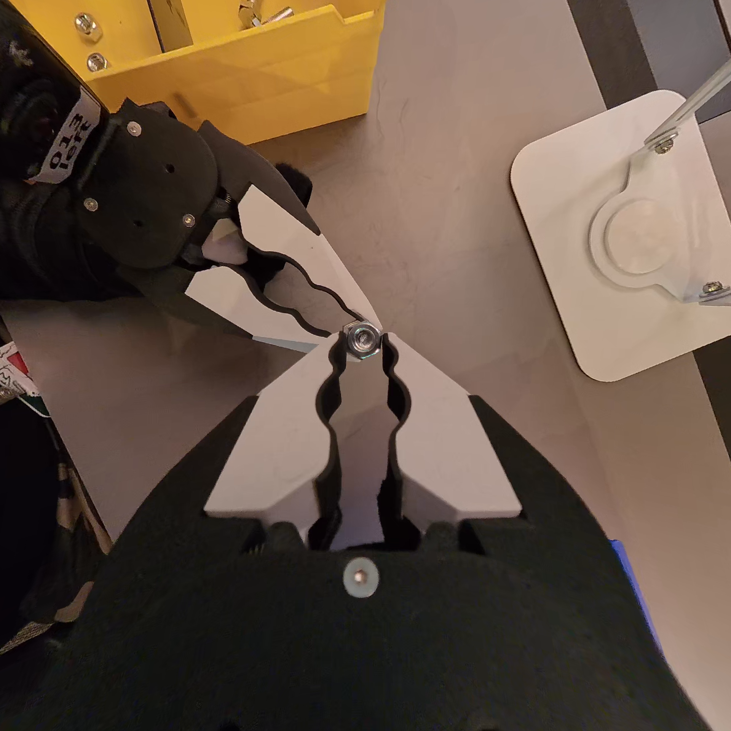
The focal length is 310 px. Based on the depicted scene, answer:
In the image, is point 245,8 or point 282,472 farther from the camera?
point 245,8

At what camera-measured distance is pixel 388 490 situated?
291 mm

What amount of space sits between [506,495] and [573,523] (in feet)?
0.041

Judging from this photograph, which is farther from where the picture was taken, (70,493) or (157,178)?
(70,493)

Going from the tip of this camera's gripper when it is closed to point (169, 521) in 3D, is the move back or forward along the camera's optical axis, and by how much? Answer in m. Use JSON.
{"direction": "back", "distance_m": 0.092}

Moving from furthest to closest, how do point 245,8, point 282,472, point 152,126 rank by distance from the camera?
point 245,8 > point 152,126 > point 282,472

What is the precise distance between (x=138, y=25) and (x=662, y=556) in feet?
2.222

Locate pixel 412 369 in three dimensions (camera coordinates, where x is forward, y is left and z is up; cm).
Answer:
(10.7, -1.6, -0.2)

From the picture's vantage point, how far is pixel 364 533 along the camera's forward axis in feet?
0.961

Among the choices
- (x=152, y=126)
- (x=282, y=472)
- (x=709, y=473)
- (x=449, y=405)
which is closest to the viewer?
(x=282, y=472)

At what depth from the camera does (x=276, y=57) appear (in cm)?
19.1

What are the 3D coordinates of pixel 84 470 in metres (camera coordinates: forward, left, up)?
(0.288, 0.264, -0.099)

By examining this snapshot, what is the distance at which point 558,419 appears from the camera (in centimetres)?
28.8

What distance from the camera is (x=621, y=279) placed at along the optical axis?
27.3 centimetres

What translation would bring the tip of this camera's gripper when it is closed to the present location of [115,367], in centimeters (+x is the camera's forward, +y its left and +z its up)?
(13.1, 23.1, -1.6)

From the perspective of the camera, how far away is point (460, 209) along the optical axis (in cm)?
27.7

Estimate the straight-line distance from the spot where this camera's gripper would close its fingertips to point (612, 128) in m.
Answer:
0.314

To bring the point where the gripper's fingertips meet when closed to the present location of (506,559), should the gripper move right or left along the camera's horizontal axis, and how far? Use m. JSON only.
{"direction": "right", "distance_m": 0.025}

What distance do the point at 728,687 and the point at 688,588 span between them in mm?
112

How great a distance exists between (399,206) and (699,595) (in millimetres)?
469

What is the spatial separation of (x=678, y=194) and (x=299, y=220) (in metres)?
0.338

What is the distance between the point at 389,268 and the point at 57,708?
0.282m

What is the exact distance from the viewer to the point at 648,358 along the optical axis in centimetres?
28.1

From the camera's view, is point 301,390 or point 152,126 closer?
point 301,390

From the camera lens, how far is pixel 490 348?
0.284m

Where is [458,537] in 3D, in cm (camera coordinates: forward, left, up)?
(6.3, -1.9, -3.5)

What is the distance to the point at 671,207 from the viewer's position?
27.0 cm
